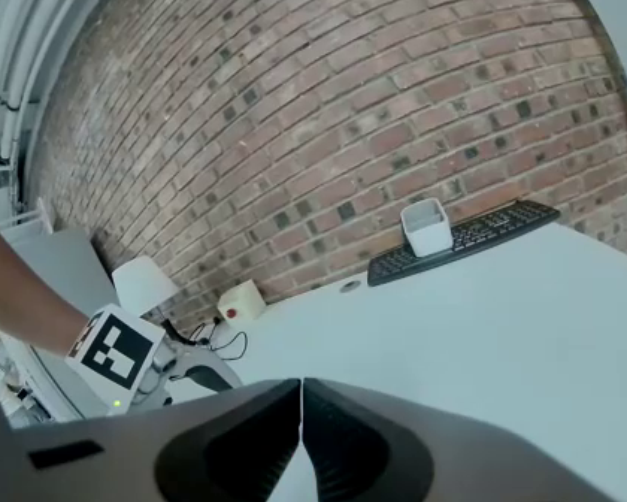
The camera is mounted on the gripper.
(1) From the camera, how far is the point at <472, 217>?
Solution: 51.3 centimeters
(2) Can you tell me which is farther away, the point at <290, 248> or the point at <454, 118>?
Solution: The point at <290, 248>
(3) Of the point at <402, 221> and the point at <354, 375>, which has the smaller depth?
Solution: The point at <354, 375>
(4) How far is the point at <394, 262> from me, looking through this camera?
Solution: 51.9 centimeters
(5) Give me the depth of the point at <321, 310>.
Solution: 51.9 centimeters
